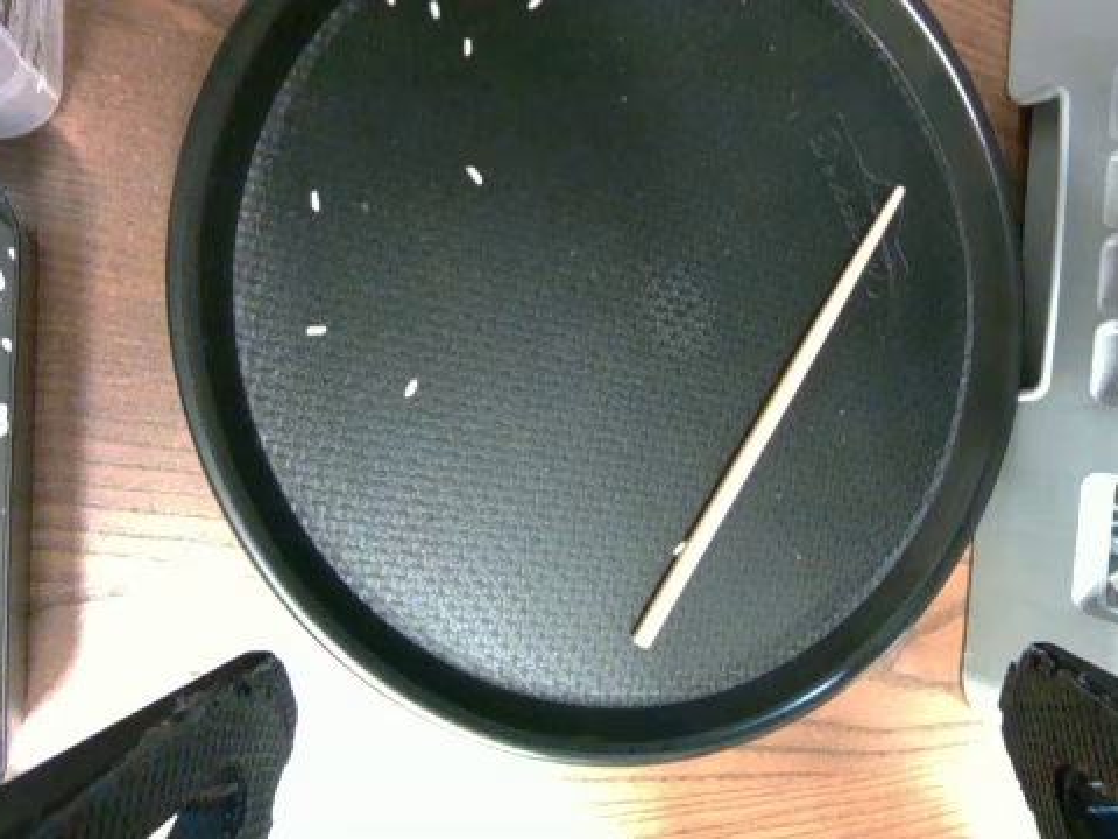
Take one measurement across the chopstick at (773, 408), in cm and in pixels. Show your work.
Actual size ~ 24.2 cm
Opposite edges: (639, 644), (901, 187)
Apparent size = sqrt((901 - 639)**2 + (644 - 187)**2) = 527 px
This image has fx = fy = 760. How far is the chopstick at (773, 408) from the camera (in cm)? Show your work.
Depth = focal length * actual size / apparent size = 760 * 24.2 / 527 = 34.9 cm
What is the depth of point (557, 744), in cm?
28.4
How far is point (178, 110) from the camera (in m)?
0.24
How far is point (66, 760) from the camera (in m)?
0.06
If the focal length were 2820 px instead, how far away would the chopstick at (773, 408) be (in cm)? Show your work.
Depth = focal length * actual size / apparent size = 2820 * 24.2 / 527 = 129.5 cm
